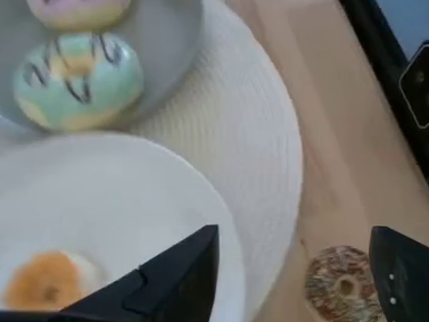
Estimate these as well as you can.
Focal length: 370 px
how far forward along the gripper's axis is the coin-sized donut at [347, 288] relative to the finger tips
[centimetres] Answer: Approx. 8.9 cm.
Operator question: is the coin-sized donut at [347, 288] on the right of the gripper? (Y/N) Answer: Y.
